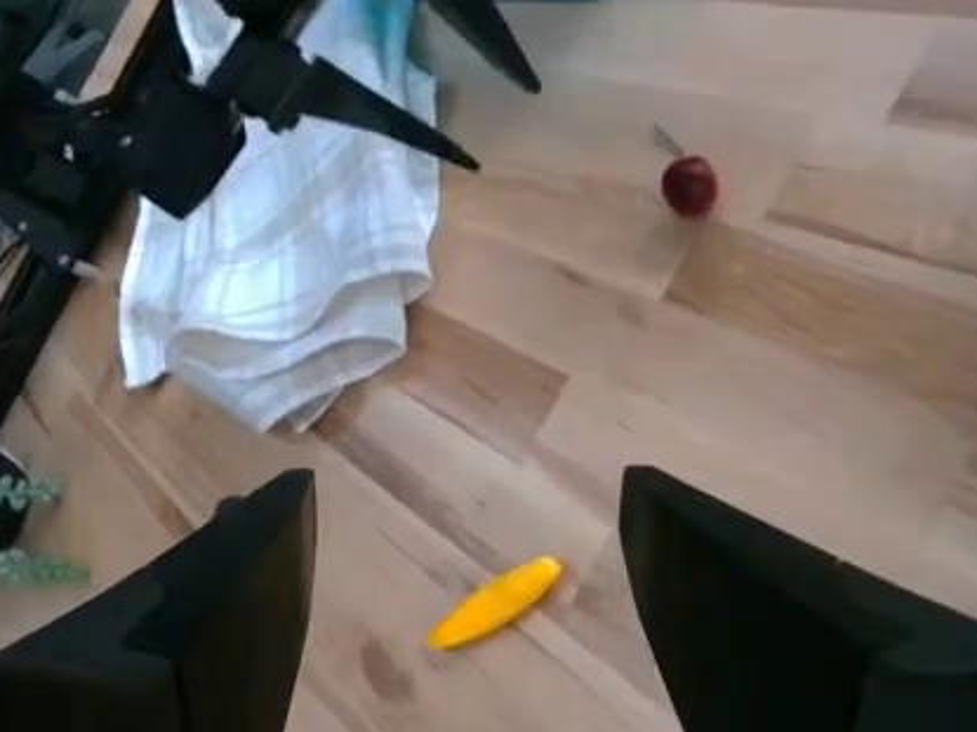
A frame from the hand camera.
**Question:** Distance between end-effector fingertips and the red cherry? Report lengths in m.
**Answer:** About 0.231 m straight-line.

